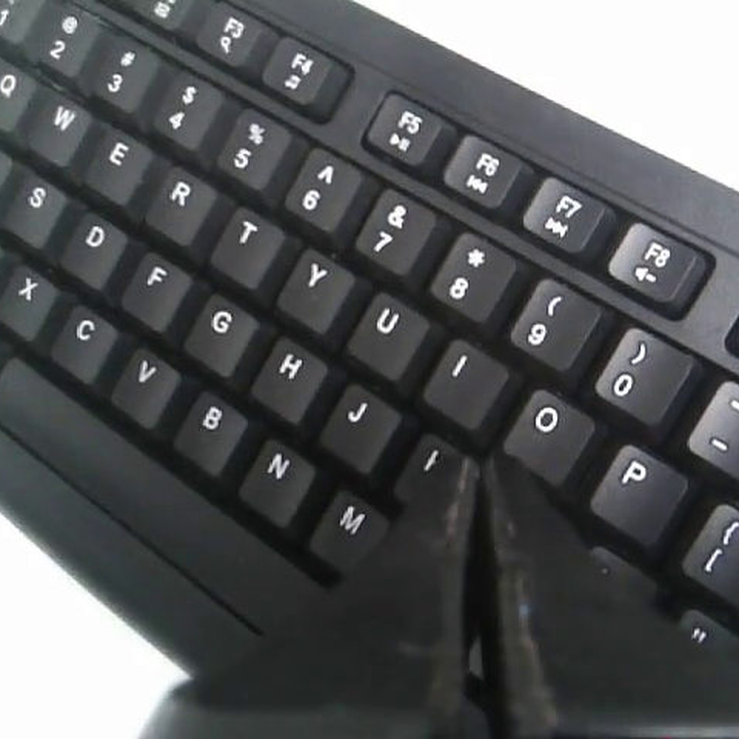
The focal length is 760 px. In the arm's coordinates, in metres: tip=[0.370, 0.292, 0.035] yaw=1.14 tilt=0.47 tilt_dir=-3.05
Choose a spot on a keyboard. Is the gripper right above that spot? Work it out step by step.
Keyboard: pixel (304, 262)
Going straight down, the gripper lands at: (508, 520)
Gap right in the image ≈ -0.046 m
Gap up in the image ≈ 0.052 m
Image right, in the arm's axes = (cos(yaw), sin(yaw)) = (cos(1.14), sin(1.14)) = (0.418, 0.909)
Image up, in the arm's axes = (-sin(yaw), cos(yaw)) = (-0.909, 0.418)
Move = gap right × image right + gap up × image up = -0.046 × (0.418, 0.909) + 0.052 × (-0.909, 0.418) = (-0.066, -0.020) m
Goal = tip + move = (0.370, 0.292) + (-0.066, -0.020) = (0.304, 0.272) m
Distance to move = √((-0.066)² + (-0.020)²) = 0.069 m
Lined up (within 0.02 m)? 0.069 ≥ 0.02, so no
